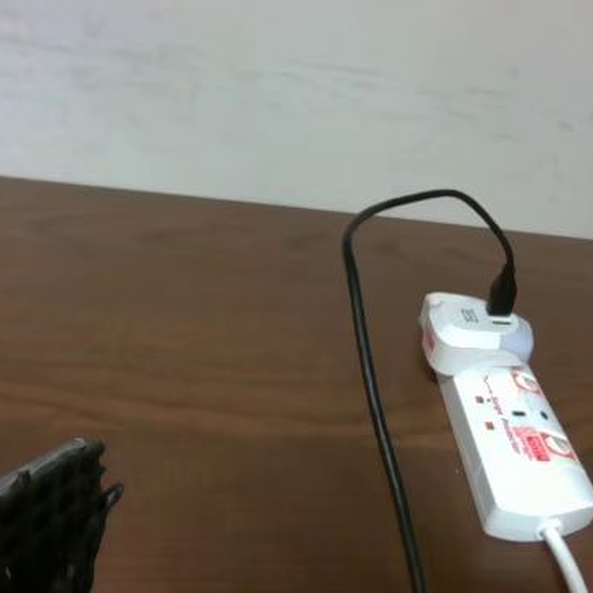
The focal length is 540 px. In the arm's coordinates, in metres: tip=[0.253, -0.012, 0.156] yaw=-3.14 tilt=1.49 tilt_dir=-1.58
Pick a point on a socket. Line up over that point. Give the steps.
Socket: pixel (509, 437)
Where the gripper would land: below the image
Gap right in the image ~ 0.102 m
Gap up in the image ~ 0.159 m
Image right, in the arm's axes = (cos(yaw), sin(yaw)) = (cos(-3.14), sin(-3.14)) = (-1.000, -0.002)
Image up, in the arm's axes = (-sin(yaw), cos(yaw)) = (0.002, -1.000)
Move = gap right * image right + gap up * image up = 0.102 * (-1.000, -0.002) + 0.159 * (0.002, -1.000) = (-0.102, -0.159) m
Goal = tip + move = (0.253, -0.012) + (-0.102, -0.159) = (0.151, -0.171) m
Distance to move = sqrt((-0.102)**2 + (-0.159)**2) = 0.189 m
Lined up before moving (within 0.02 m)? 0.189 >= 0.02, so no
